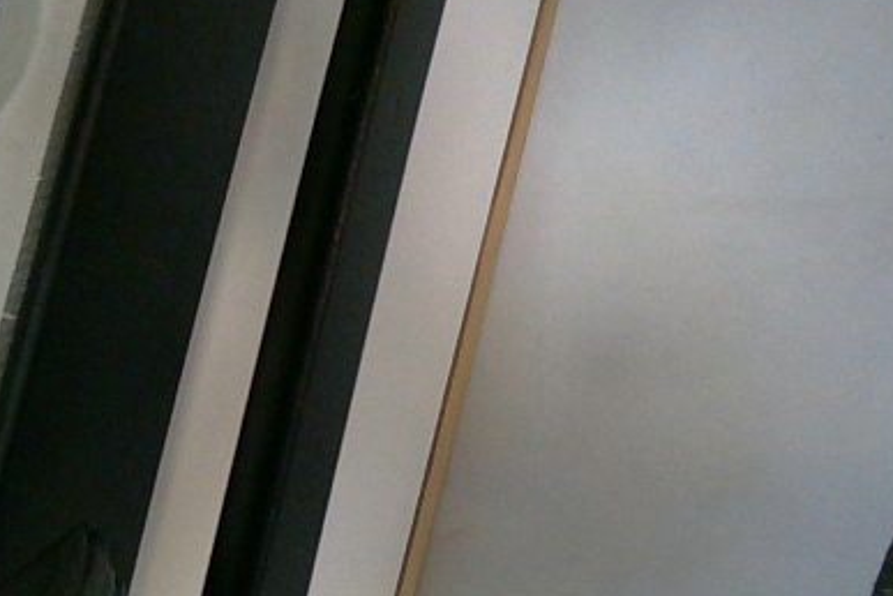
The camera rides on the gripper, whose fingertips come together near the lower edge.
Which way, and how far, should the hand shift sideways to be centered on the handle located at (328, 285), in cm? Best guess: 1.6 cm to the left.
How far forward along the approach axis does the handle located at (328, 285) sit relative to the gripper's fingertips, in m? I'd say 0.010 m.
